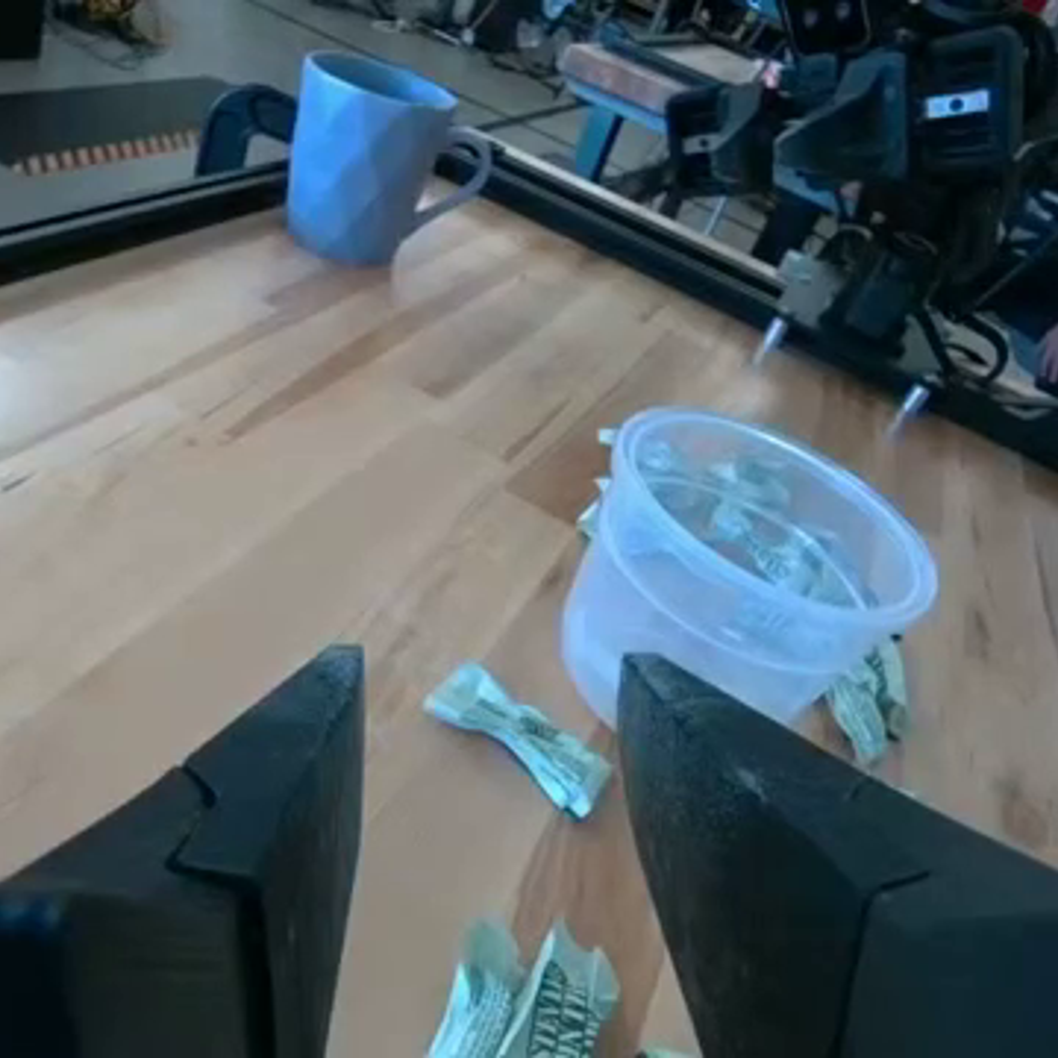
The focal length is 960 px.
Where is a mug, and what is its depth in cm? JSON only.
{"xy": [374, 130], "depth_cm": 51.6}
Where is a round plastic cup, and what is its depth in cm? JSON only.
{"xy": [780, 527], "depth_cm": 34.5}
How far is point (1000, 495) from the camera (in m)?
0.592
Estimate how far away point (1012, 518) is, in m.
0.568
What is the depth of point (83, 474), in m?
0.346
